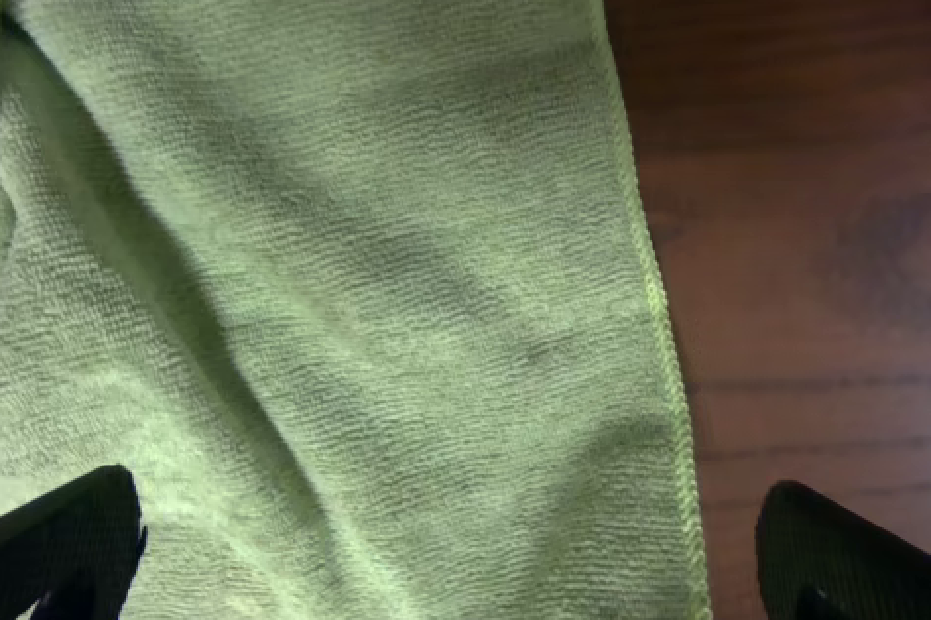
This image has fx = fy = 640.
(1) How far up or down in the gripper frame must the TCP shift to be aligned with the green cloth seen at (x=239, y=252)? In centimetres, please. No need to be exact.
Solution: Up by 1 centimeter
(2) Does the green cloth appear on the left or right relative to the tool tip?
Solution: Left
(3) Robot, how far forward along the gripper's axis is the green cloth from your fingertips? In centimetres, please. No need to be exact.
Solution: Approximately 9 centimeters
